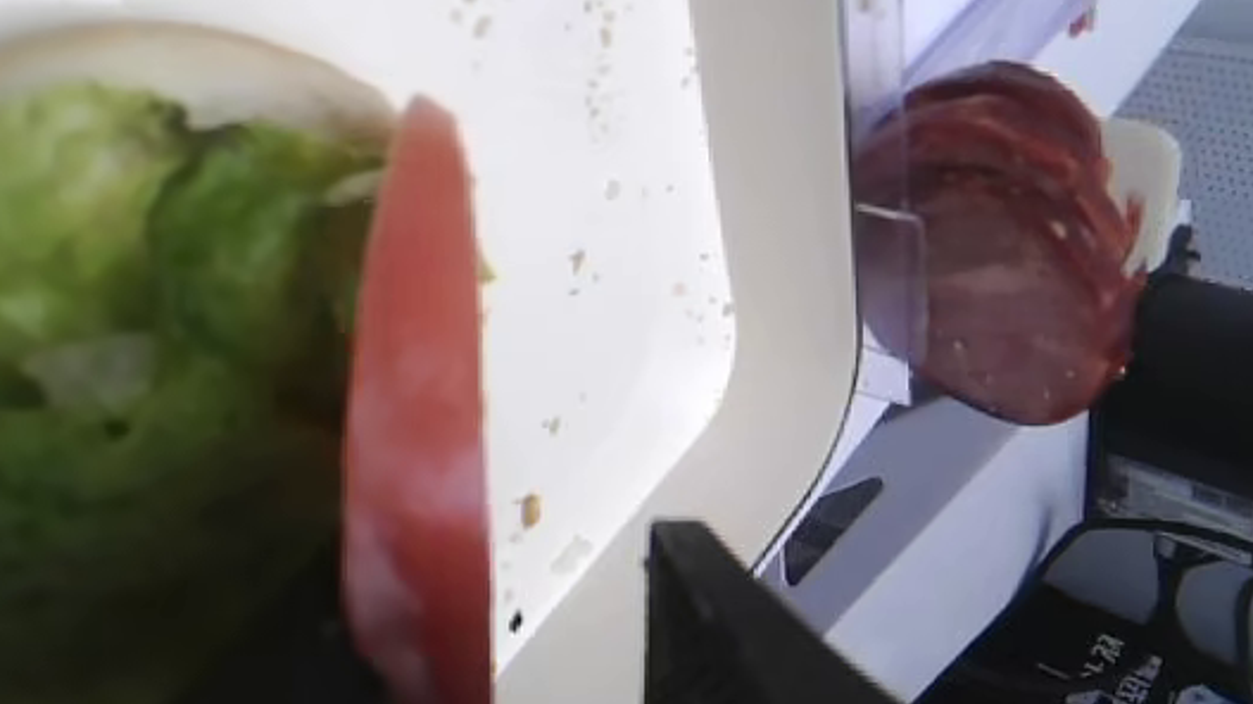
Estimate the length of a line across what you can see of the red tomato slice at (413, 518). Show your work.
Physical size: about 1.1 cm
Edge pixels: (345, 521), (485, 515)
Size in the image = sqrt((485 - 345)^2 + (521 - 515)^2) = 140 px
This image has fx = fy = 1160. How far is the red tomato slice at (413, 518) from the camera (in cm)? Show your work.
Distance = focal length * physical size / size in the image = 1160 * 1.1 / 140 = 9.1 cm
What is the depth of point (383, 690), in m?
0.098
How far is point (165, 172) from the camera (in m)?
0.107
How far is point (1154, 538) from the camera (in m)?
0.469
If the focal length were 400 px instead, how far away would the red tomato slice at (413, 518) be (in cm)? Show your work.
Distance = focal length * physical size / size in the image = 400 * 1.1 / 140 = 3.1 cm
